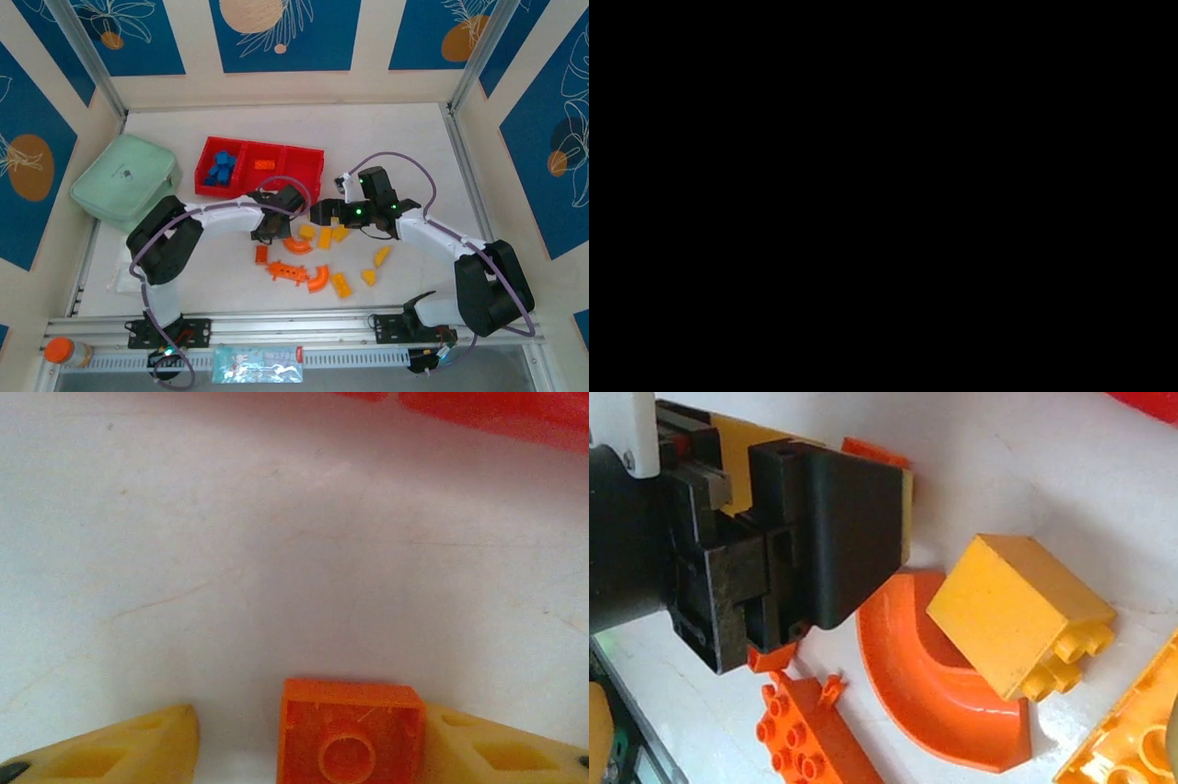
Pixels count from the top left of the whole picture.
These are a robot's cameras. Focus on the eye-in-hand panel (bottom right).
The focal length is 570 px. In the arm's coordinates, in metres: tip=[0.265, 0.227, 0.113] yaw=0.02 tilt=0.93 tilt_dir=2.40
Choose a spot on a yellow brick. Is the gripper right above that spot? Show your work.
Yellow brick: pixel (1017, 611)
Going straight down, the gripper lands at: (1128, 654)
Error right in the image ≈ -0.019 m
Error up in the image ≈ 0.013 m
Image right, in the arm's axes = (cos(yaw), sin(yaw)) = (cos(0.02), sin(0.02)) = (1.000, 0.020)
Image up, in the arm's axes = (-sin(yaw), cos(yaw)) = (-0.020, 1.000)
Move = error right × image right + error up × image up = -0.019 × (1.000, 0.020) + 0.013 × (-0.020, 1.000) = (-0.019, 0.013) m
New position = tip + move = (0.265, 0.227) + (-0.019, 0.013) = (0.246, 0.240) m
Length of the move = √((-0.019)² + 0.013²) = 0.023 m
Lined up (within 0.02 m)? 0.023 ≥ 0.02, so no
